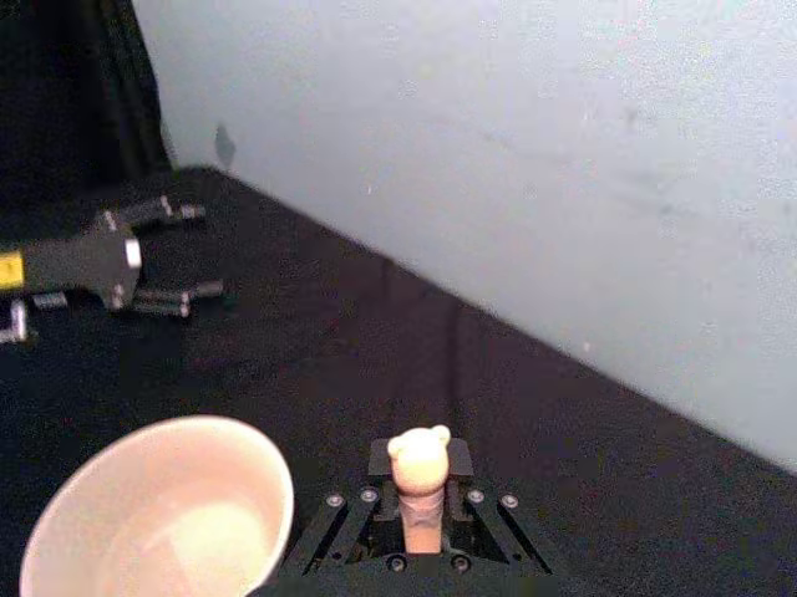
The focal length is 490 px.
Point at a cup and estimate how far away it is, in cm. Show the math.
Location: (268, 478)
Edge pixels: (47, 506), (293, 506)
Size in pixels = 293 - 47 = 246 px
Real size ≈ 13.2 cm
Depth = focal length * real size / size in pixels = 490 * 13.2 / 246 = 26.3 cm
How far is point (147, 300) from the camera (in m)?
0.336
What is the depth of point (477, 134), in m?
0.436
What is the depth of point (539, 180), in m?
0.412
